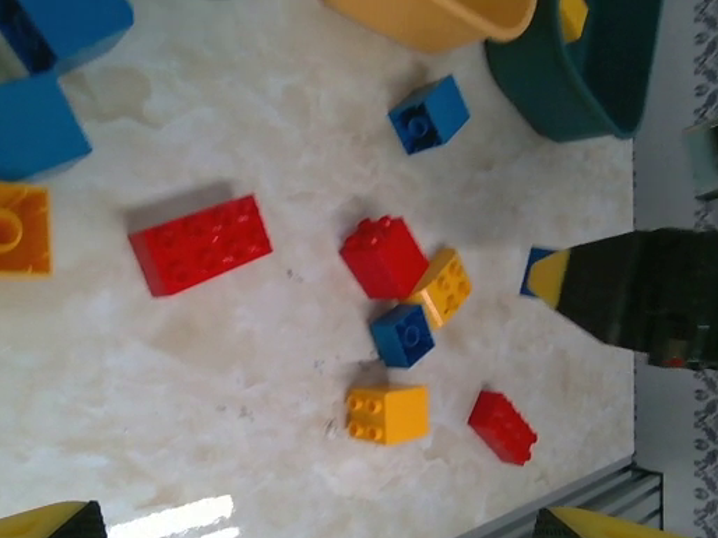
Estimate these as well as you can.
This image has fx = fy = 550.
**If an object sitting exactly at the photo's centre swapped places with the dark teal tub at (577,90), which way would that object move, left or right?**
Right

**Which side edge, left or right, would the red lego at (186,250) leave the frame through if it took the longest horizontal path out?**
Right

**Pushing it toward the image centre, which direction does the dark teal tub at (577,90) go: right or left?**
Left

